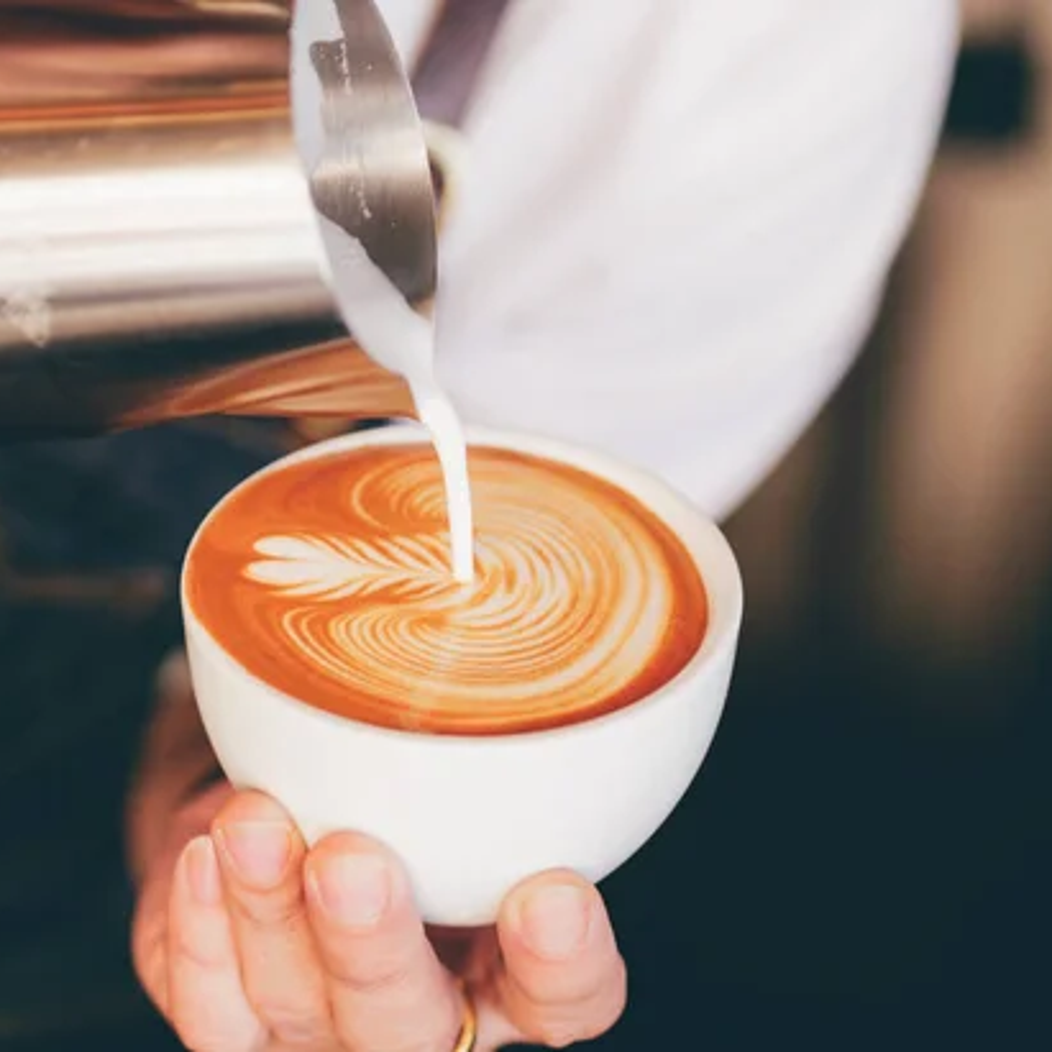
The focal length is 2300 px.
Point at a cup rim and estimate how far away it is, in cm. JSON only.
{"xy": [574, 456], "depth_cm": 49.3}
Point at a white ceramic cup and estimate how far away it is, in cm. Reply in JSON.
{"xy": [485, 779], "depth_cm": 39.6}
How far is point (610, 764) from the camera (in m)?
0.40
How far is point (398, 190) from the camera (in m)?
0.41
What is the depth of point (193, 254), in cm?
38.7
